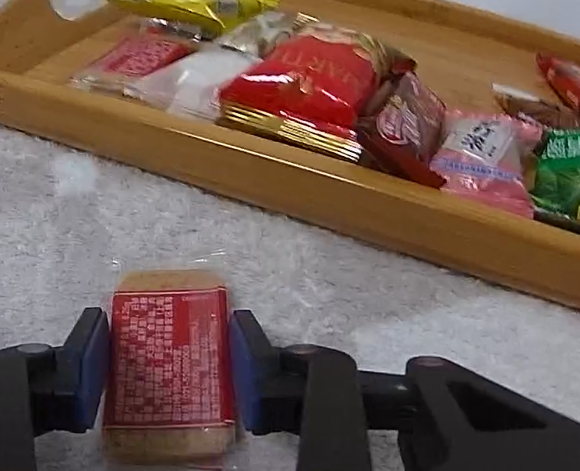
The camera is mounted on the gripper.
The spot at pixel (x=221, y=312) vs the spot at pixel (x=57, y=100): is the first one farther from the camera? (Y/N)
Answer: N
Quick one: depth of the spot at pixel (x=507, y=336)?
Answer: Maybe 18.6 centimetres.
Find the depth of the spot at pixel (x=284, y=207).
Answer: About 21.3 centimetres from the camera.
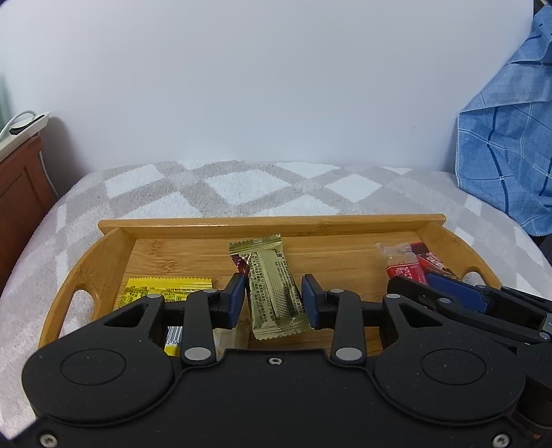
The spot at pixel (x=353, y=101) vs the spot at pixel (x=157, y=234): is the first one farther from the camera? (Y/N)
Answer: Y
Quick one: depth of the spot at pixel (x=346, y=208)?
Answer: Maybe 31.2 centimetres.
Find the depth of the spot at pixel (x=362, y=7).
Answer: About 28.6 centimetres from the camera.
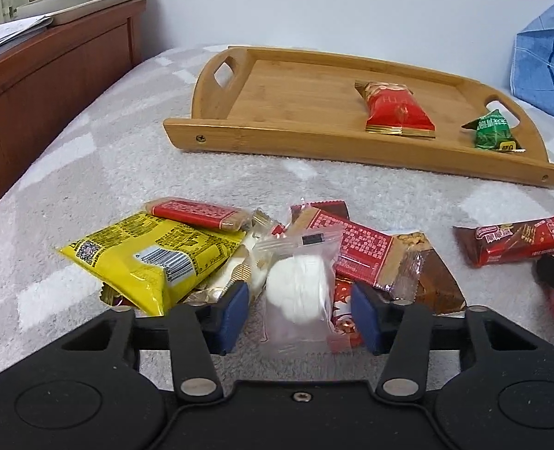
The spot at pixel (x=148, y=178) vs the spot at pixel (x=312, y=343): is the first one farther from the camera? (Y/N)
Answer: Y
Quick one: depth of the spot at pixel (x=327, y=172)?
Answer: Maybe 26.5 centimetres.
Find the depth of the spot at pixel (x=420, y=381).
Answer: About 6.1 centimetres from the camera.
